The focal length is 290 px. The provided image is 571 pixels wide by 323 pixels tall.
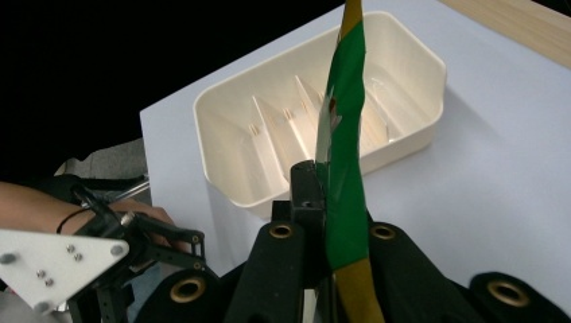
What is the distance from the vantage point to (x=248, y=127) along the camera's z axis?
39.0 centimetres

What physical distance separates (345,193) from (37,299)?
0.22 m

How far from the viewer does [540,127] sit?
0.29 meters

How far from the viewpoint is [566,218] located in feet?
0.79

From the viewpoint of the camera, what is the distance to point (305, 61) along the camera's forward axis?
339mm

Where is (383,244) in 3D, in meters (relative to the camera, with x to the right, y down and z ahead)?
(0.023, 0.020, 0.069)

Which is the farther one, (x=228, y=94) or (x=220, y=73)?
(x=220, y=73)

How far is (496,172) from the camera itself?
0.906 feet

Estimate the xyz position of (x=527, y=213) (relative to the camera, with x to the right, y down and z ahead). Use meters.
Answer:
(0.208, 0.045, 0.250)

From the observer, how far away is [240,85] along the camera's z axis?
338 millimetres

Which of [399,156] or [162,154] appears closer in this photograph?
[399,156]

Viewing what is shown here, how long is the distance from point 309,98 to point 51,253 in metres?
0.27

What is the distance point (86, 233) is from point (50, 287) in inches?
1.45

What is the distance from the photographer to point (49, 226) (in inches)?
12.64

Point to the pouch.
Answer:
(345, 135)

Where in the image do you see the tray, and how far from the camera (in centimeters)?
[222,135], 36.0 centimeters

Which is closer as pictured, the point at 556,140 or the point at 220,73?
the point at 556,140

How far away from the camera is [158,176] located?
16.25 inches

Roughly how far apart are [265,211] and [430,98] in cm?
20.2
